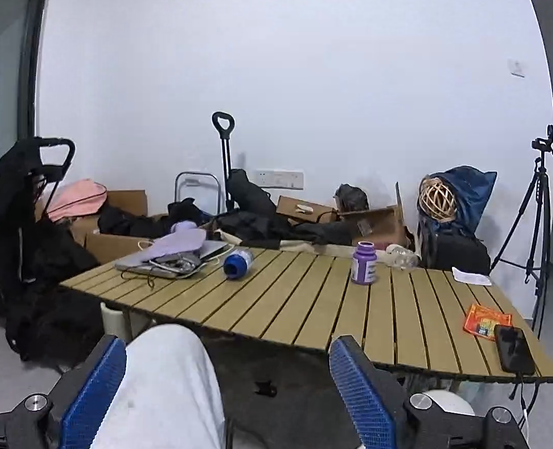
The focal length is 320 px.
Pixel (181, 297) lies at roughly 66.5 cm from the camera.
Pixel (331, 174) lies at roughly 150.2 cm from the camera.
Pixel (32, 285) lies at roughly 95.5 cm from the camera.
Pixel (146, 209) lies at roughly 183.9 cm from the camera.
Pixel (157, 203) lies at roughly 180.7 cm from the camera.
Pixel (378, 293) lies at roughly 71.4 cm from the camera.
